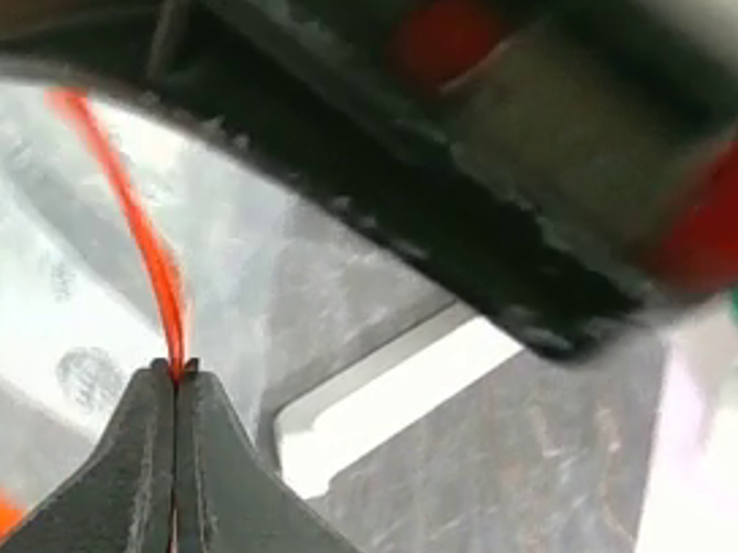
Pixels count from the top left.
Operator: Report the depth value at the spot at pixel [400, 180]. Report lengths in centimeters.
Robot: 7.0cm.
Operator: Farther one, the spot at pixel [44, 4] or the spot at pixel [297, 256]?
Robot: The spot at pixel [297, 256].
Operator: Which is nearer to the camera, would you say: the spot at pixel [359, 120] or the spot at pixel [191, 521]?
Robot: The spot at pixel [359, 120].
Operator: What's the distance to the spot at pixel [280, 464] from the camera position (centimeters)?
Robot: 43.9cm.
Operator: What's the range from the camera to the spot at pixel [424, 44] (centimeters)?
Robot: 5.9cm.
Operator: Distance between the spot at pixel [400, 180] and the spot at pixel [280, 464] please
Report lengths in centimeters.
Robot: 38.0cm.
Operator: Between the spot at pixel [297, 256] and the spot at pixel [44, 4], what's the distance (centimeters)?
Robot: 33.9cm.
